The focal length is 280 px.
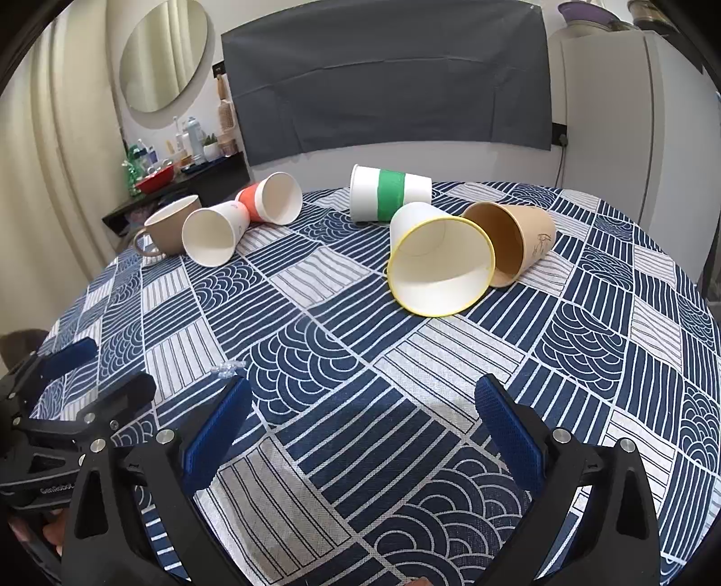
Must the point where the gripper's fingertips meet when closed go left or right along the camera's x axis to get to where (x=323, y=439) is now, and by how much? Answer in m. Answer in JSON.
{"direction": "left", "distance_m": 0.021}

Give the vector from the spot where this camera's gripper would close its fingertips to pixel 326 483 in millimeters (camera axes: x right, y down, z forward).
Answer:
(-18, 56, -12)

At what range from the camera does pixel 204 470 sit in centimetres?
6.5

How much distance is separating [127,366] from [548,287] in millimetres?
397

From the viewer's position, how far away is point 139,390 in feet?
0.351

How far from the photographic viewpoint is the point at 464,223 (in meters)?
0.161

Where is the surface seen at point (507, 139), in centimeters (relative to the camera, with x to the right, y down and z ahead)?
(51.8, -56.1, 75.0)

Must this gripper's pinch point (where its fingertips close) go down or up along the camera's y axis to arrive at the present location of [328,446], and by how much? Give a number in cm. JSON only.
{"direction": "down", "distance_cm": 4.2}

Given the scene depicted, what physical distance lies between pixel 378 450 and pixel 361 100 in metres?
0.967

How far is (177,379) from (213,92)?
1.126 metres

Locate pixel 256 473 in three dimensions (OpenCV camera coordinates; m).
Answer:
(-0.056, 0.094, 0.123)

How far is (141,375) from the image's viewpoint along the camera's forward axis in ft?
0.362

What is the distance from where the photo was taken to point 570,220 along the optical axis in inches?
11.93

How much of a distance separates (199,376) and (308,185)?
37.30 inches

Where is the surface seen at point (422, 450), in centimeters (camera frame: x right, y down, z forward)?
(3.3, 7.7, 12.6)

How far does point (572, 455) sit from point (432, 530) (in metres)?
0.077

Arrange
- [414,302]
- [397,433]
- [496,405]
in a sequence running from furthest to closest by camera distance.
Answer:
[414,302] > [397,433] > [496,405]

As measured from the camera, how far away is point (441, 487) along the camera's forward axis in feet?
0.356

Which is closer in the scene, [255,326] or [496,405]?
[496,405]

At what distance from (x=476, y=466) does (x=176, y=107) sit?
1380mm

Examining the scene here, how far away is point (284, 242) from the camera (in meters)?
0.327

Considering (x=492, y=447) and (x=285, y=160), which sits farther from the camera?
(x=285, y=160)

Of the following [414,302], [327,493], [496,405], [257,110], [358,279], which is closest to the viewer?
[496,405]

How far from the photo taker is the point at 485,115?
71.1 centimetres

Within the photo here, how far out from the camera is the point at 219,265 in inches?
12.12

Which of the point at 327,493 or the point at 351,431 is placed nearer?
the point at 327,493

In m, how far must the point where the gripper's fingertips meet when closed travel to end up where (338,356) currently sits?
0.056
